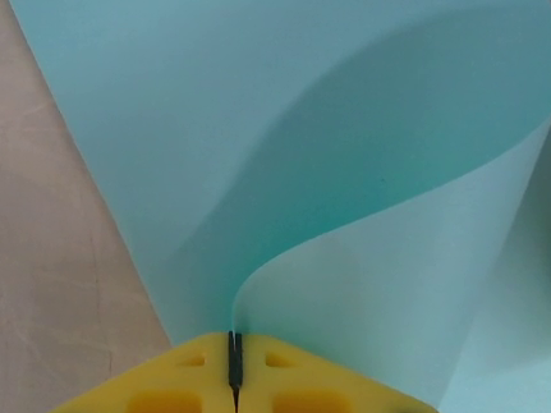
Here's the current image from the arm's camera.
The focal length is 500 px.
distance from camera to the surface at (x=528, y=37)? Somewhere near 11.1 cm.
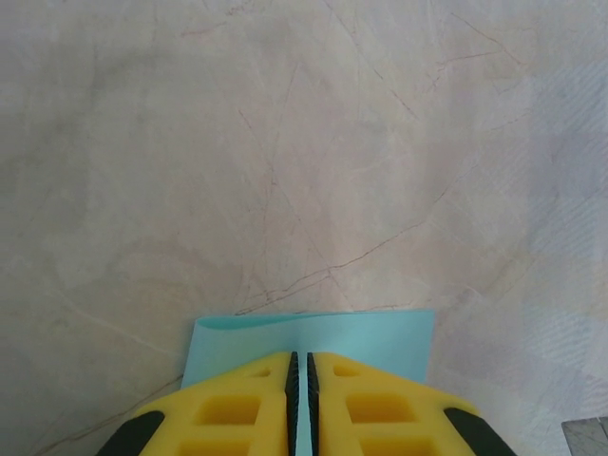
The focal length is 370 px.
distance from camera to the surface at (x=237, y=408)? Somewhere near 7.1 cm.
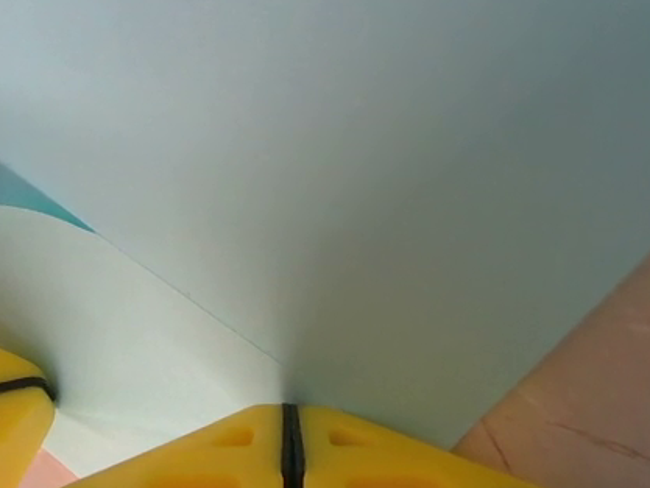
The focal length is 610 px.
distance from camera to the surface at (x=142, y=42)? Somewhere near 7.3 cm.
